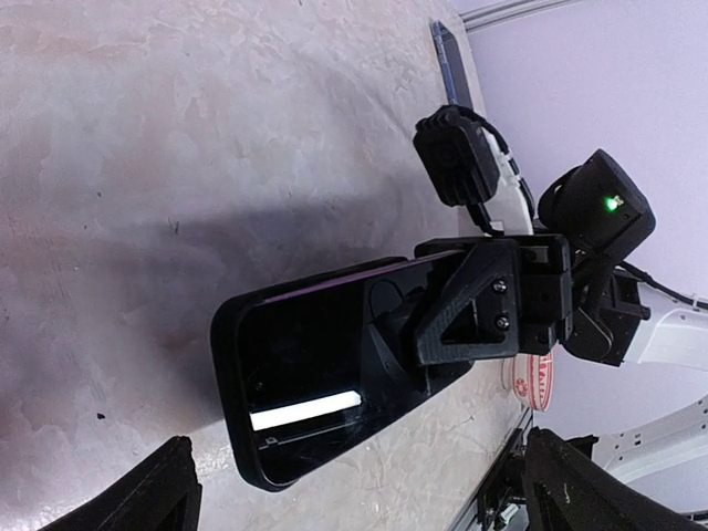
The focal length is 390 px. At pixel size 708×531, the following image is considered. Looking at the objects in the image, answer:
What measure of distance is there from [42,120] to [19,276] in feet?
0.190

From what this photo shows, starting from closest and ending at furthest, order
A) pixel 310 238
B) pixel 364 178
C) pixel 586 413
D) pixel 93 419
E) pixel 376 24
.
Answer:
pixel 93 419
pixel 310 238
pixel 364 178
pixel 376 24
pixel 586 413

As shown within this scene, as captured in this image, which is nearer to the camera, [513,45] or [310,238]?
[310,238]

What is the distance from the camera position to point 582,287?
250mm

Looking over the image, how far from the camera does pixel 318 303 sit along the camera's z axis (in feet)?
0.459

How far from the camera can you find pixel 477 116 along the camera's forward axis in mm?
208

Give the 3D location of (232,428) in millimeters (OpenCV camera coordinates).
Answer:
(-41, 54, 118)

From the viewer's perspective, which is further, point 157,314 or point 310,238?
point 310,238

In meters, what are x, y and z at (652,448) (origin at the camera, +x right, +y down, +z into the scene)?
(0.353, 0.217, 0.335)

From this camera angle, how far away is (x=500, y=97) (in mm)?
658

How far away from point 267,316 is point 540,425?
0.706 meters

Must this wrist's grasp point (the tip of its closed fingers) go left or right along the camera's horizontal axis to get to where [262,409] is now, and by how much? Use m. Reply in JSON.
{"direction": "left", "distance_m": 0.032}

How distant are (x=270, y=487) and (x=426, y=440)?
0.725ft

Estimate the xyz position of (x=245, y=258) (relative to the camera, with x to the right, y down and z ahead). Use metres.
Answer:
(-0.052, -0.004, 0.181)

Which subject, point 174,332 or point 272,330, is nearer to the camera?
point 272,330

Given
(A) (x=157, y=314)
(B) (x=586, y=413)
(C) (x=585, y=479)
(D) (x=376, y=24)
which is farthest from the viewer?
(B) (x=586, y=413)

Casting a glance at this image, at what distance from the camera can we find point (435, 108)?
1.332ft

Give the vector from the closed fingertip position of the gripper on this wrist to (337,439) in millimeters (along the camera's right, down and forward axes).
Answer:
(-8, 17, 49)

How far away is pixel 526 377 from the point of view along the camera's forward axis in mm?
455

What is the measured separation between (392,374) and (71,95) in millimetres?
178

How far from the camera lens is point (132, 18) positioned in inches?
5.26

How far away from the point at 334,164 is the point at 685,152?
2.006 feet

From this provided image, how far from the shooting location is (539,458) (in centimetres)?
8.4

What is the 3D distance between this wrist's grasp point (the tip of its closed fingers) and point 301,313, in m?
0.057

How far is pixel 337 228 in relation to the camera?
0.242 meters

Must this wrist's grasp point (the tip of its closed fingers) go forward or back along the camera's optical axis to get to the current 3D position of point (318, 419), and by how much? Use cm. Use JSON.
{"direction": "forward", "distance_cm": 4.3}

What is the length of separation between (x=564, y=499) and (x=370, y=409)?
9.7cm
